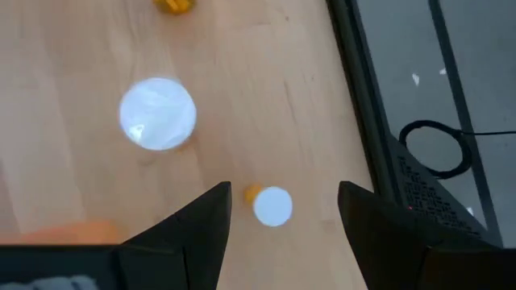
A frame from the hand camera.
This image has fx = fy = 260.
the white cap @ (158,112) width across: 4 cm
